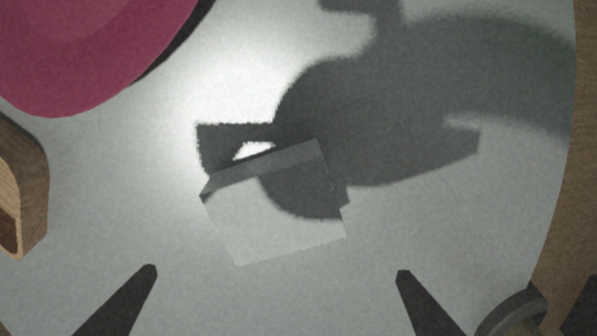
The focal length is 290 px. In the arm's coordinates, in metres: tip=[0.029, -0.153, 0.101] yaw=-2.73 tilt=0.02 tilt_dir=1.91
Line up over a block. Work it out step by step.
Block: at (274, 204)
Where the gripper would land: (278, 221)
Error right in the picture ≈ -0.002 m
Error up in the picture ≈ 0.008 m
Picture right, in the arm's axes = (cos(yaw), sin(yaw)) = (cos(-2.73), sin(-2.73)) = (-0.916, -0.400)
Picture up, in the arm's axes = (-sin(yaw), cos(yaw)) = (0.400, -0.916)
Move = error right · picture right + error up · picture up = -0.002 · (-0.916, -0.400) + 0.008 · (0.400, -0.916) = (0.005, -0.007) m
Target = tip + move = (0.029, -0.153) + (0.005, -0.007) = (0.034, -0.160) m
Length of the move = √(0.005² + (-0.007)²) = 0.009 m
Lined up before moving (within 0.02 m)? 0.009 < 0.02, so yes
